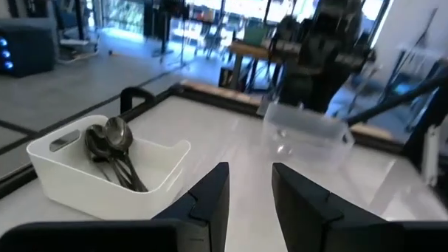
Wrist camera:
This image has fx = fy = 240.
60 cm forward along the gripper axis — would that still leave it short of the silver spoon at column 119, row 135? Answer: no
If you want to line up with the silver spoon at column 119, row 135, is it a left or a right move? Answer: left
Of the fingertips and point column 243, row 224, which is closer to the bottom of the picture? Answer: point column 243, row 224
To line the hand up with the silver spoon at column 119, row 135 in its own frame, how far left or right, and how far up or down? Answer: 19.6 cm to the left, 8.8 cm down
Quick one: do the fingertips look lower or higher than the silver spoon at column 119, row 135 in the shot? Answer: lower
